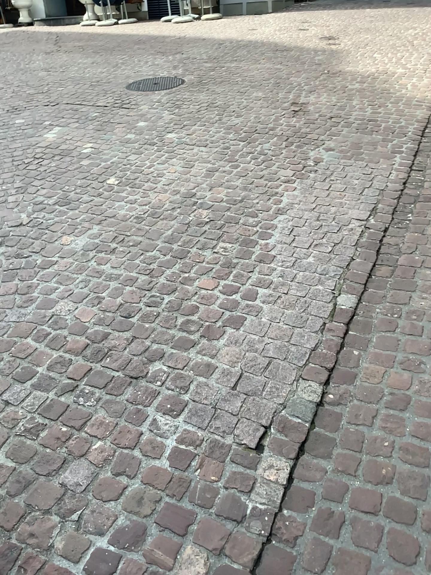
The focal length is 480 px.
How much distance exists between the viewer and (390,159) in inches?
141

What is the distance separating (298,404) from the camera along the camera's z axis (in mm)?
1778

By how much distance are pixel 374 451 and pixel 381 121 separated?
3.52 metres

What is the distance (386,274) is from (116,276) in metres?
1.39

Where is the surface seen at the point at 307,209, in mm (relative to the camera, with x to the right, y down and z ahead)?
(586, -455, 3008)

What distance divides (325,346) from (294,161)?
201cm

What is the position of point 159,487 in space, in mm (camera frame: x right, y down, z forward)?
(-177, 660, 1529)

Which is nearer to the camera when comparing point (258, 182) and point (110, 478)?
point (110, 478)

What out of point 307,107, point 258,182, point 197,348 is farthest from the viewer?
point 307,107

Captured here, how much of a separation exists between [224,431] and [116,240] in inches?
60.3

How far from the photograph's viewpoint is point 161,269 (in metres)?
2.58

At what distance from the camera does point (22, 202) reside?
3426 millimetres

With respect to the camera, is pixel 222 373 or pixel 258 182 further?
pixel 258 182

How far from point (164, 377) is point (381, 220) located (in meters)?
1.68

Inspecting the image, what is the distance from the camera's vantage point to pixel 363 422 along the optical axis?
167 cm

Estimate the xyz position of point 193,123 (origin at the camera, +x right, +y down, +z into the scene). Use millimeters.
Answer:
(-207, -1519, 4605)

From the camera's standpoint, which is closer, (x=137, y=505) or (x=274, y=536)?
(x=274, y=536)

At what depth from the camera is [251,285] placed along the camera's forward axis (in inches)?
94.9

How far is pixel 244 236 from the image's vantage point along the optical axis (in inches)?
110

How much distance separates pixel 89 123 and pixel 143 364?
3653 millimetres

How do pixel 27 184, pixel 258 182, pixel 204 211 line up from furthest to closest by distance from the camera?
pixel 27 184 → pixel 258 182 → pixel 204 211

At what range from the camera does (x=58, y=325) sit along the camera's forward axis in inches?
88.5

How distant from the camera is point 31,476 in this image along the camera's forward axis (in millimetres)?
1600
